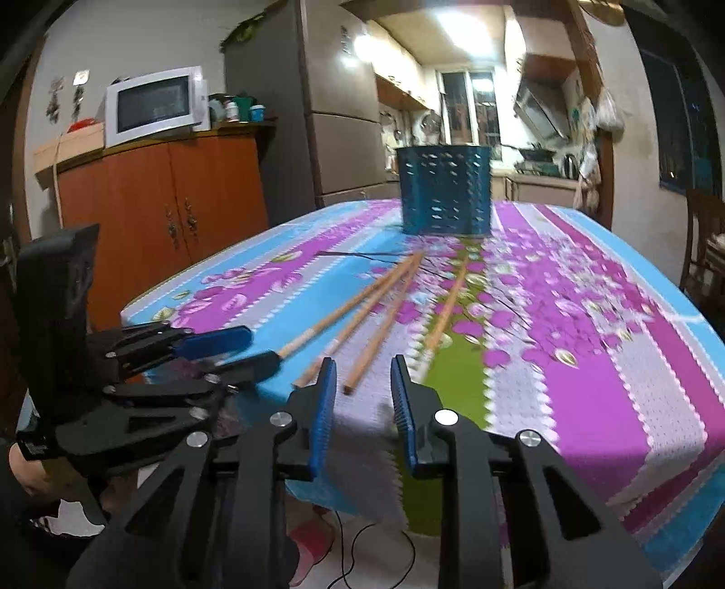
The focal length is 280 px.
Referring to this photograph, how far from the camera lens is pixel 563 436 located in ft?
0.312

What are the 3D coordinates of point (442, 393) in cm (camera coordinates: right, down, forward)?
(4.2, 5.0, 13.9)

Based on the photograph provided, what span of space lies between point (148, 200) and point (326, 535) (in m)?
1.124

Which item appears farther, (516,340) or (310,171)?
(310,171)

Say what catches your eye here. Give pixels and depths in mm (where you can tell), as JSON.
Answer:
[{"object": "microwave", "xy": [157, 104]}, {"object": "orange cabinet", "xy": [168, 213], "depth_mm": 708}]

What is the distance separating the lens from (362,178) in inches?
48.42

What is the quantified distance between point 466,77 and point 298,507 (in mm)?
4308

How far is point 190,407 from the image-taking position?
0.100 m

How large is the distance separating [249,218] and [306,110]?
49.7 centimetres

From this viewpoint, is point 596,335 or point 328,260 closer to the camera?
point 596,335

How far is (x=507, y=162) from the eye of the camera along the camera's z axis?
9.522ft

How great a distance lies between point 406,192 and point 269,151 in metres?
0.966

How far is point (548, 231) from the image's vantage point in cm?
40.2

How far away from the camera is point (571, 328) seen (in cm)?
16.6

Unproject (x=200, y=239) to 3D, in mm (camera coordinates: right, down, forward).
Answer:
(-576, -211, 846)

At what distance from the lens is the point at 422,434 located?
73mm

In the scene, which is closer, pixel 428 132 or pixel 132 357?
pixel 132 357

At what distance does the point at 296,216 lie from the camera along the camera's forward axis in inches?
45.10
